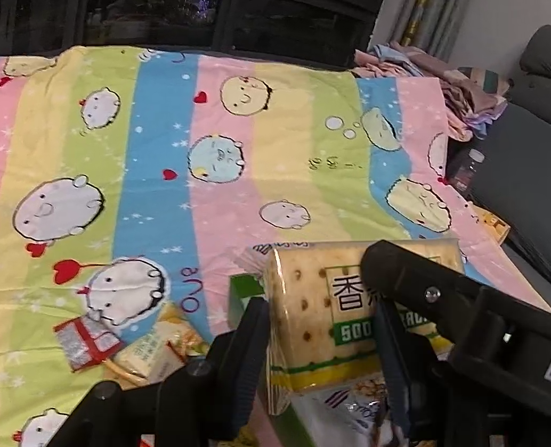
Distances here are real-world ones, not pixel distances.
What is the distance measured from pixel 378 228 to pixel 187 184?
1.134ft

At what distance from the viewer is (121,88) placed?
520mm

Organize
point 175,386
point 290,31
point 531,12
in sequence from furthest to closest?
point 290,31 > point 531,12 > point 175,386

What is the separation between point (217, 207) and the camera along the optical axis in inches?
20.46

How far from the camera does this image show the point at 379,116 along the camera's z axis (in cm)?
67.8

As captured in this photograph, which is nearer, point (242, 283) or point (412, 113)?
point (242, 283)

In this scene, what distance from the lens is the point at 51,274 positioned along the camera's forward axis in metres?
0.34

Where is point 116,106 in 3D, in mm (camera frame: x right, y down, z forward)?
(-297, -209, 520)

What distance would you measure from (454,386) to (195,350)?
265 millimetres

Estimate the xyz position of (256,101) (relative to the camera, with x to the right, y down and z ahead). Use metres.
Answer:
(-0.043, -0.242, 0.620)

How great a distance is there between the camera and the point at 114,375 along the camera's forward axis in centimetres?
24.3

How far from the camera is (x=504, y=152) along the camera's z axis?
672 mm

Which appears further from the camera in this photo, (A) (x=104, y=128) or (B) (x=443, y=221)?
(B) (x=443, y=221)

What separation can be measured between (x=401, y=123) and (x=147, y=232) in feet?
1.95

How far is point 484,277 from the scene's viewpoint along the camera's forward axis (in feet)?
1.65

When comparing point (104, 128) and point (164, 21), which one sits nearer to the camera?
point (104, 128)

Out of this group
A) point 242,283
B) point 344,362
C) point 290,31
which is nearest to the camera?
point 344,362

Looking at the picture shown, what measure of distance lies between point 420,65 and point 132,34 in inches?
40.38

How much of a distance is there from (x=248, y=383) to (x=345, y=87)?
0.71 m

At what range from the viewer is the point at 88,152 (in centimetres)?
50.7

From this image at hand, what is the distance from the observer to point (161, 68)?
0.56 metres

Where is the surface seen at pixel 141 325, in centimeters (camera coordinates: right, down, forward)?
(-14.8, 10.8, 32.1)

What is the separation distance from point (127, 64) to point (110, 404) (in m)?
0.64
